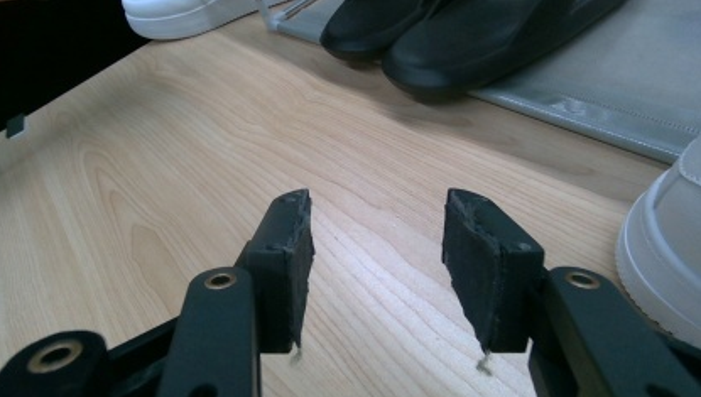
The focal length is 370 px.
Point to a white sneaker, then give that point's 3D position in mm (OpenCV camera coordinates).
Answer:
(666, 242), at (122, 17, 141)

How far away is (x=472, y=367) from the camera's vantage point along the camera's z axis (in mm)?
168

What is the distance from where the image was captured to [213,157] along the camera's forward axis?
312 millimetres

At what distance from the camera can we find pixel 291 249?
0.073 metres

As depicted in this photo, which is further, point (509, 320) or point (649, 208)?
point (649, 208)

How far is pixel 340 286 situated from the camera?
0.688 feet

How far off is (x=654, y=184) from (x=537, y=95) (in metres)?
0.121

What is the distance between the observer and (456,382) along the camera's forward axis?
0.166m

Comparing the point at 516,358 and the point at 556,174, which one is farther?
the point at 556,174

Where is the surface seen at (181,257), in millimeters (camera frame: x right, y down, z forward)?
(-117, 41, 252)

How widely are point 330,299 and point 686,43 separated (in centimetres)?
30.4

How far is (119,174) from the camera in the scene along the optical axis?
1.084ft

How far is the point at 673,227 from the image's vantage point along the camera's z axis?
13.8cm

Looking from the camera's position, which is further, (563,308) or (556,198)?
(556,198)

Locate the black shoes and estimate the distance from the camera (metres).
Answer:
(463, 39), 0.264 metres

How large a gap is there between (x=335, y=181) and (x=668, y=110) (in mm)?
214

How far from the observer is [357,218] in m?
0.236

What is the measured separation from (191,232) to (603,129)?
0.282m

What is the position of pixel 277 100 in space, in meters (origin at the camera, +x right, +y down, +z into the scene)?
(-0.068, -0.092, 0.343)
